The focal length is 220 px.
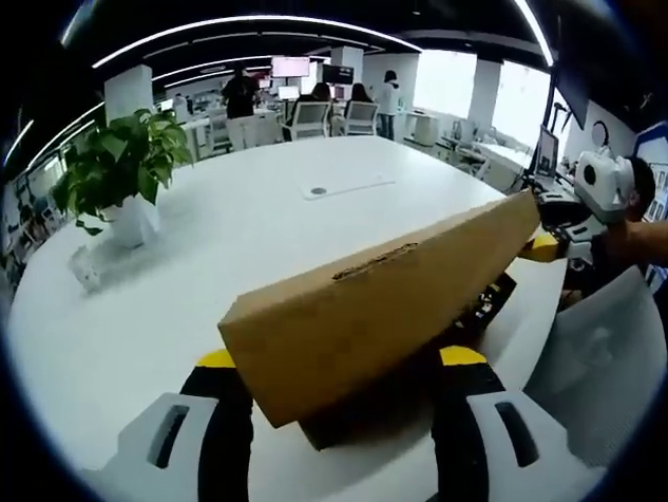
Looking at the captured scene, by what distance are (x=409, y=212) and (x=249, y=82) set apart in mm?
2691

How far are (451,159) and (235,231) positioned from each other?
4.387m

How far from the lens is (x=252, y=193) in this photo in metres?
0.553

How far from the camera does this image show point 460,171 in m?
0.818

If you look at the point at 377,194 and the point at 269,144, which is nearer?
the point at 377,194

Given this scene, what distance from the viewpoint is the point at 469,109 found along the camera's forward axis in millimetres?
3543

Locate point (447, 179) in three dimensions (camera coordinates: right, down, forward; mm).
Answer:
(418, -265, 717)

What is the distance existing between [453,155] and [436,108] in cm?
160.2

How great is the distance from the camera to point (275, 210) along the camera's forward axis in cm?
48.8

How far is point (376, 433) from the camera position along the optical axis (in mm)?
173

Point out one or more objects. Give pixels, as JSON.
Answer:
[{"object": "shoe box lid", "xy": [376, 315]}]

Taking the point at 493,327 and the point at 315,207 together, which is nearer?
the point at 493,327

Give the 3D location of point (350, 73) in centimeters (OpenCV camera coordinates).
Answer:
(26.3, -313.7, 303.3)

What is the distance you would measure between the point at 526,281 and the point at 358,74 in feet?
23.668

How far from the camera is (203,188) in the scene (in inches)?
23.19

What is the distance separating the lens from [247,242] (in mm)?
400

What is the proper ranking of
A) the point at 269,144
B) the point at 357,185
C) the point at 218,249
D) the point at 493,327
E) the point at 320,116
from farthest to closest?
the point at 269,144
the point at 320,116
the point at 357,185
the point at 218,249
the point at 493,327

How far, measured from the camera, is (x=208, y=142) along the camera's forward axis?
8.333ft
